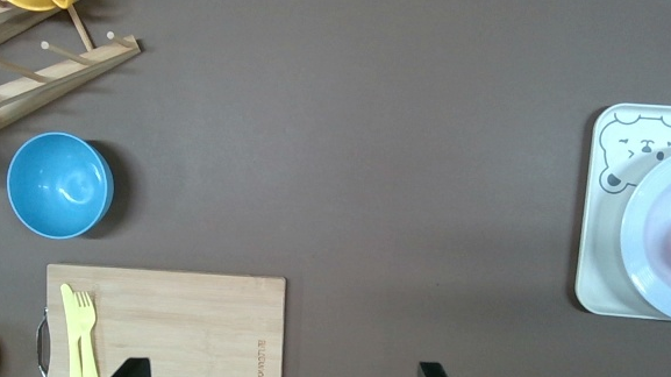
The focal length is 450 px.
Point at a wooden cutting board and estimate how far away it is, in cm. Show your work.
Position in the image: (187, 351)
Edges: (51, 351), (282, 365)
Span in pixels = sqrt((282 - 51)^2 + (365 - 351)^2) = 231 px
Real span ≈ 32.4 cm
Depth = focal length * real span / span in pixels = 450 * 32.4 / 231 = 63.1 cm
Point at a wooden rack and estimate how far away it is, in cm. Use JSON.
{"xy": [36, 78], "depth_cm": 55.8}
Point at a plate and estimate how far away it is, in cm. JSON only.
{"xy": [655, 229], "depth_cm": 56.3}
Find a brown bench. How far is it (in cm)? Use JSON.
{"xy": [356, 107], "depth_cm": 58.6}
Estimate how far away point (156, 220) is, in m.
0.614
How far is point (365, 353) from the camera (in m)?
0.603
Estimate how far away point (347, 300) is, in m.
0.601
